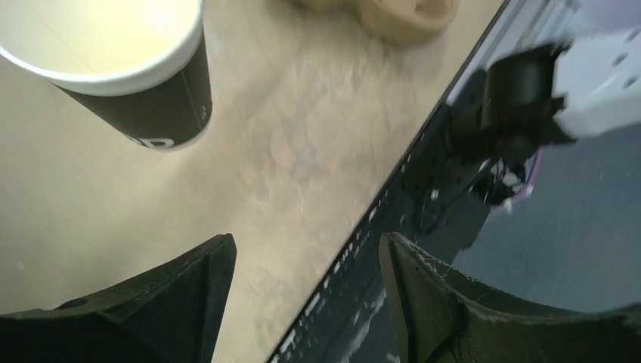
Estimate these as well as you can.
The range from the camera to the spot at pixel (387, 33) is 14 inches.
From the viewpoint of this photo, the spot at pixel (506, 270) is 16 inches away.
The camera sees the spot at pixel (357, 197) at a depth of 14 inches.
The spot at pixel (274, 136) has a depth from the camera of 14 inches.
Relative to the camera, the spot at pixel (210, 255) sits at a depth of 5 inches.
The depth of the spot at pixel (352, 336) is 13 inches.
